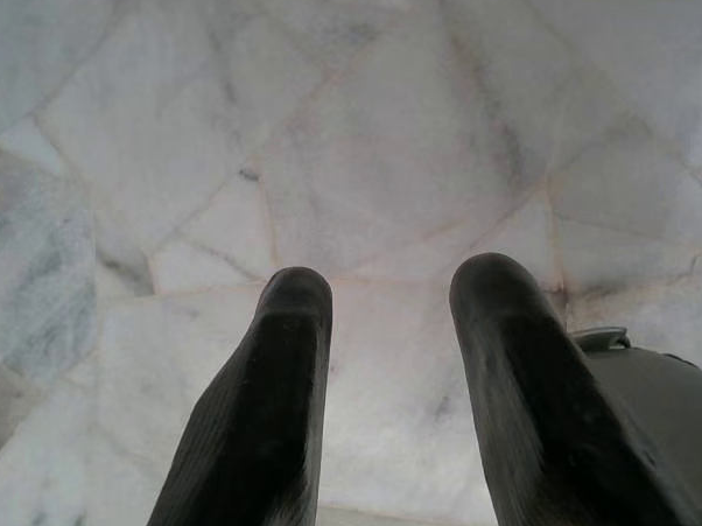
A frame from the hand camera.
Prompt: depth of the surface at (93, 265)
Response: 733mm

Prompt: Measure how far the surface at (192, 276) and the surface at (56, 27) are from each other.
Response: 513mm

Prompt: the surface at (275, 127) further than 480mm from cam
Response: yep

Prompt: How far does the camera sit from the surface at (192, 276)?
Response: 702mm

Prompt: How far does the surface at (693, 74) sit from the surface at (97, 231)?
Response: 867mm

